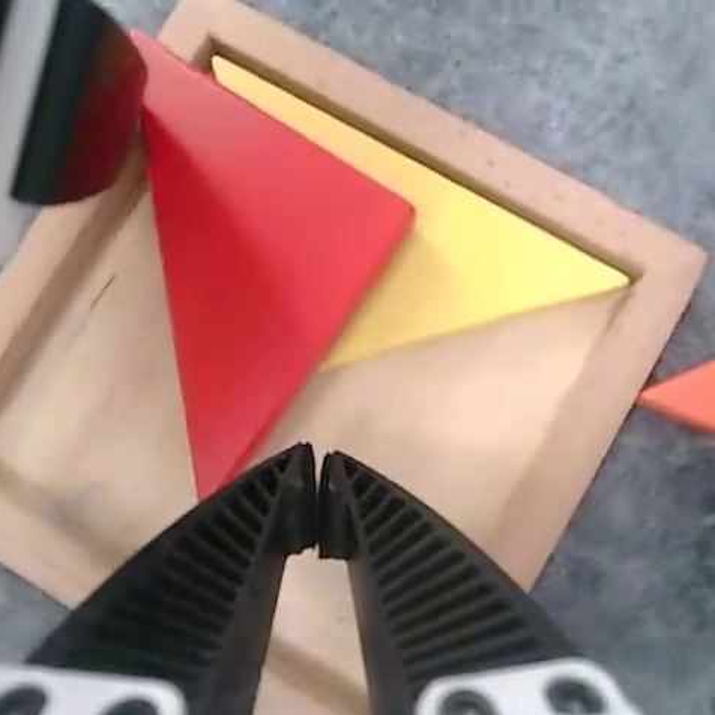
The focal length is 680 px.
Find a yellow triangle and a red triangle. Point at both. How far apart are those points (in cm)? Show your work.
Yellow triangle: pixel (472, 266), depth ≈ 13.4 cm
Red triangle: pixel (280, 236), depth ≈ 12.6 cm
Difference across the image ≈ 3.7 cm
Depth difference = 13.4 - 12.6 = 0.8 cm
Straight-line distance = √(difference across the image² + depth difference²) = √(3.7² + 0.8²) = 3.8 cm
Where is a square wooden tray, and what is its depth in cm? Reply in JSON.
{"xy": [42, 443], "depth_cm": 14.0}
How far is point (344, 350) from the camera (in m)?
0.13
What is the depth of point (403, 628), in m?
0.09
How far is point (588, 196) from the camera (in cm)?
13.6
